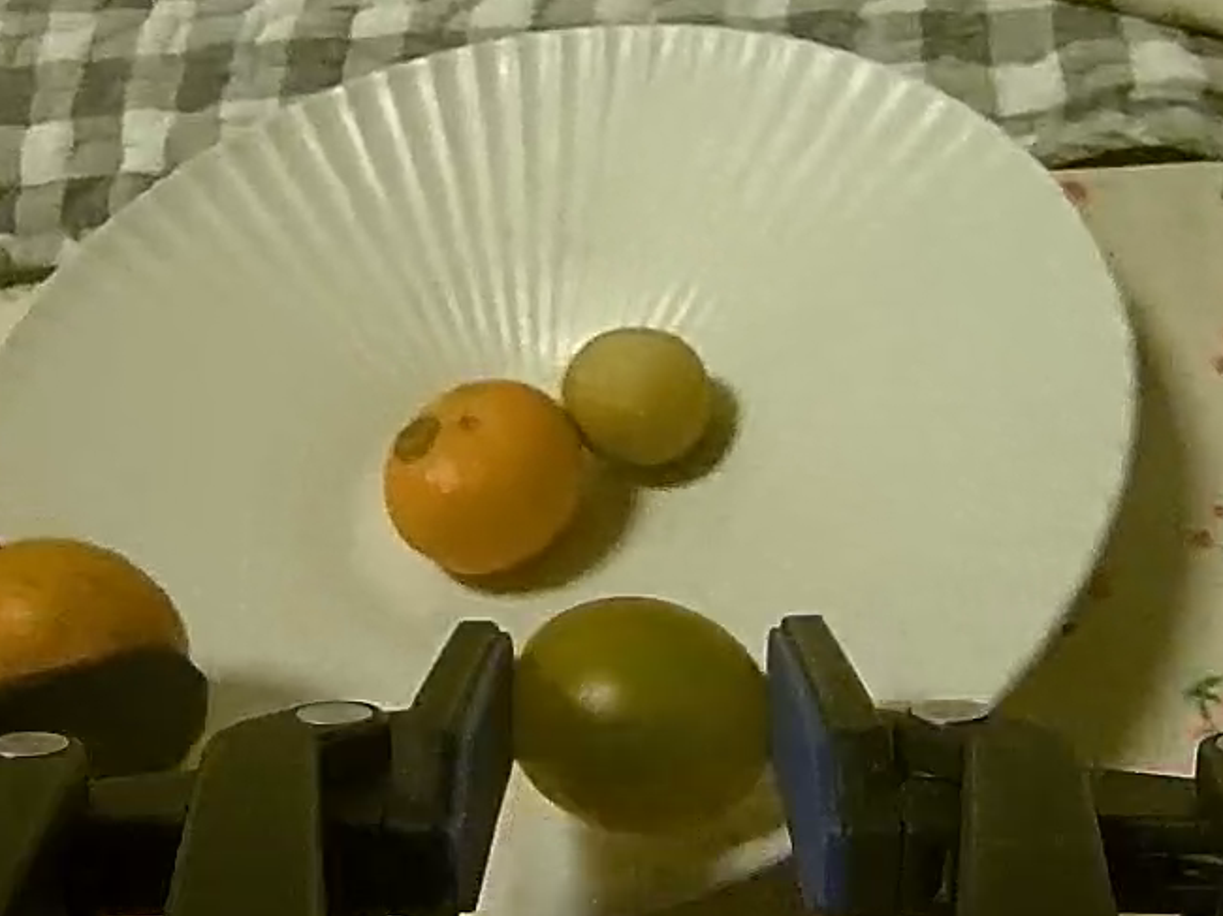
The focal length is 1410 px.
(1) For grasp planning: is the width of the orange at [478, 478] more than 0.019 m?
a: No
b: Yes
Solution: b
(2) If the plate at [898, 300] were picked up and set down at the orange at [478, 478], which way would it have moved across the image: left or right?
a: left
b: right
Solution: a
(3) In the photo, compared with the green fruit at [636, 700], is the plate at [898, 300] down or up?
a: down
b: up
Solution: b
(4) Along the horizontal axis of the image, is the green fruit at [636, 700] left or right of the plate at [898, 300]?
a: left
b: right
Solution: a
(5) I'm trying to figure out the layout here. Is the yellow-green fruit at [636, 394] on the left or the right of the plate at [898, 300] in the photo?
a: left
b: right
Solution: a
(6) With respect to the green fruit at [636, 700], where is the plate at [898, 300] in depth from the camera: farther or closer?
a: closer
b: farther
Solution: b
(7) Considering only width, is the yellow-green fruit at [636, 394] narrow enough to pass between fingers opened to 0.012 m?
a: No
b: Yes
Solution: a
